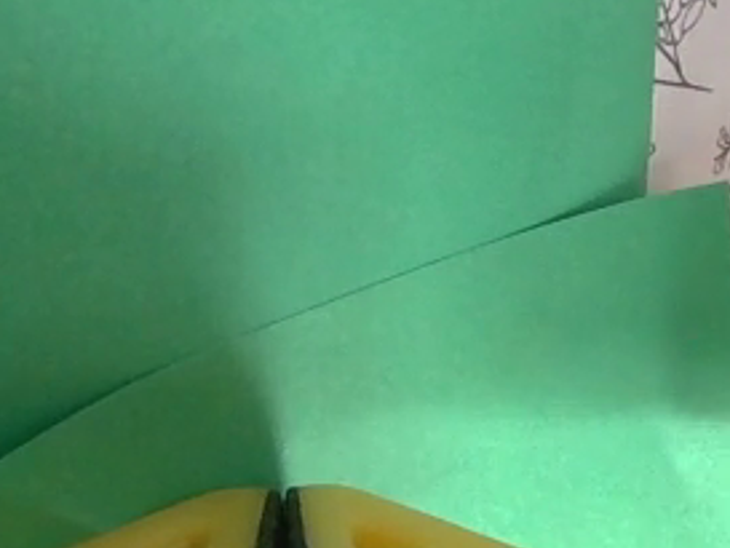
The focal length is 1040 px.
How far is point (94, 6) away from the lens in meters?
0.068

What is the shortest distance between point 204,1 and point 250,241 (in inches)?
0.79

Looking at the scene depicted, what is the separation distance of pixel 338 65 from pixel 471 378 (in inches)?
1.50

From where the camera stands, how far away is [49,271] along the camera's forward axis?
0.072m

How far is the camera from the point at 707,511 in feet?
0.474

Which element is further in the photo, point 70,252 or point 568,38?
point 568,38

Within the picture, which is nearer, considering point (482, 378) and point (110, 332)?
point (110, 332)

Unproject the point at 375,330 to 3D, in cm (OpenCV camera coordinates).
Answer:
(0.1, 0.5, 9.7)

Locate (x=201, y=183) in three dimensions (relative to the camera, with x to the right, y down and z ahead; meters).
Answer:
(-0.012, -0.007, 0.079)

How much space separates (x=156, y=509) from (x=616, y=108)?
0.063 m

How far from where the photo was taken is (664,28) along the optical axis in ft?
0.379

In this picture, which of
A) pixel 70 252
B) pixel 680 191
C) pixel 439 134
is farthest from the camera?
pixel 680 191

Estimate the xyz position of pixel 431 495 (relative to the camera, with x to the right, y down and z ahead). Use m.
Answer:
(0.006, 0.022, 0.109)

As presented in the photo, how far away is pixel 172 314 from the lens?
8.1 cm

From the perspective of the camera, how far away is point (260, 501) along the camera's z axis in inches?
3.43

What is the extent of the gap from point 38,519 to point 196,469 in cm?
1.4

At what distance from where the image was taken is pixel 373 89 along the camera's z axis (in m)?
0.088

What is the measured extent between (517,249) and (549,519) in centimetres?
3.4

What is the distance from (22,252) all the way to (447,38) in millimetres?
42

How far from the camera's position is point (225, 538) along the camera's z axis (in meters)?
0.080

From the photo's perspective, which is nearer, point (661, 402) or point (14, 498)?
point (14, 498)

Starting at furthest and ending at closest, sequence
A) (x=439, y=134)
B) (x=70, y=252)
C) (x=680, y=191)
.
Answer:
(x=680, y=191), (x=439, y=134), (x=70, y=252)

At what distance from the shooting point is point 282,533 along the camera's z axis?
91 mm
